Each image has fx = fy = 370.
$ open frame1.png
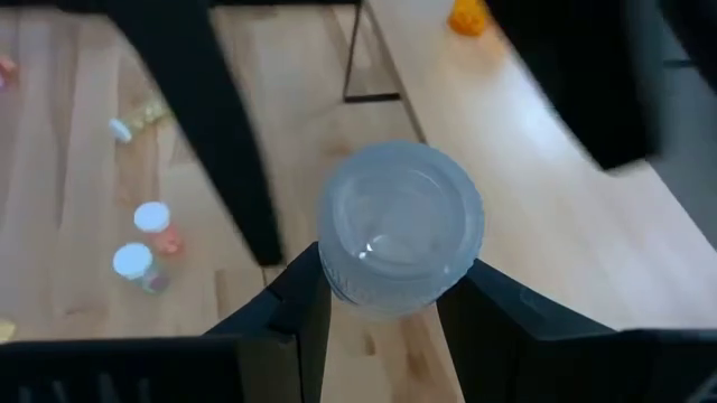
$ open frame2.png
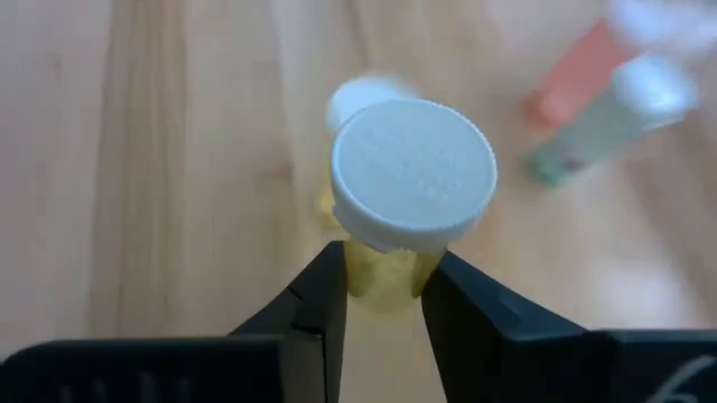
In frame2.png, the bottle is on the right.
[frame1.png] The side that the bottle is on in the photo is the left.
